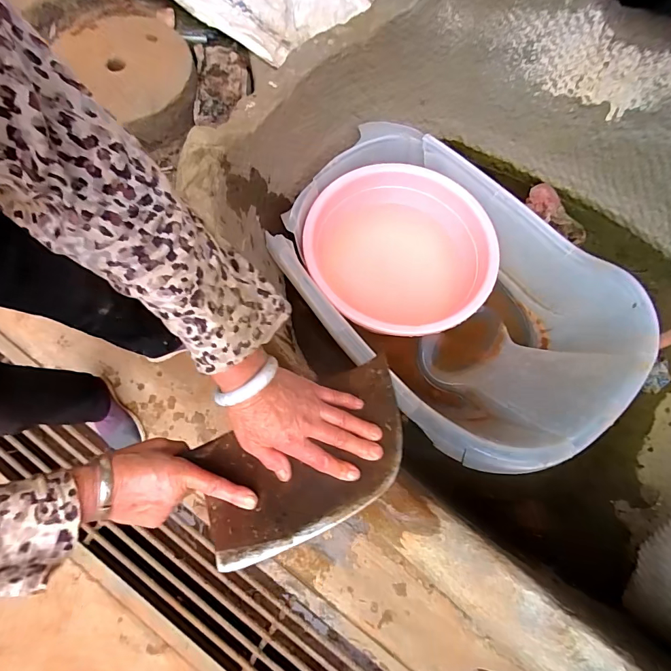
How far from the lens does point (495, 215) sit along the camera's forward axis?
84.6 centimetres

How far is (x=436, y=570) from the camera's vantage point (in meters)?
0.389

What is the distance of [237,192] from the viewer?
25.53 inches

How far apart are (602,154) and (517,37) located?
1.000 ft

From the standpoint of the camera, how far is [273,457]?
399 mm

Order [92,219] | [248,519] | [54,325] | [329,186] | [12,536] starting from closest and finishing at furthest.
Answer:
[92,219] → [12,536] → [248,519] → [329,186] → [54,325]

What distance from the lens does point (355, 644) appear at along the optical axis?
97.2 cm

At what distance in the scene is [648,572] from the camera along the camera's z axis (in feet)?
2.169

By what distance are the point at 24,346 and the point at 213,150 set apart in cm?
89.4

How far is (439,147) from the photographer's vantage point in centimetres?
85.7

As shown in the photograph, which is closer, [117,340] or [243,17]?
[117,340]

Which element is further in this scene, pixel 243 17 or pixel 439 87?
pixel 243 17

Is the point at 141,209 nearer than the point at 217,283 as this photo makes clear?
Yes

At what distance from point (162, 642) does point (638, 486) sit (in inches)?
44.85

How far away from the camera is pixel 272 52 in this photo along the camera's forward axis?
3.450 feet

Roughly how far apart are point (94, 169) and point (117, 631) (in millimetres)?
1135

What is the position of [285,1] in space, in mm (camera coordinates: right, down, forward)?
(-145, -941, 1142)

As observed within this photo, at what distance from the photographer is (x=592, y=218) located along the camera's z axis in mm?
995

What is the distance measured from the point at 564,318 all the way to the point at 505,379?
189 millimetres

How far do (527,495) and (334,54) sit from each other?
0.937m

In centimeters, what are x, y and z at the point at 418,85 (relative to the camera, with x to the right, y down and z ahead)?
(17.1, -52.0, 84.9)

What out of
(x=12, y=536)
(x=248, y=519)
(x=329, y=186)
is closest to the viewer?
(x=12, y=536)

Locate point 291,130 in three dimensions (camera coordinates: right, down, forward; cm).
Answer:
(-8.7, -40.0, 78.9)
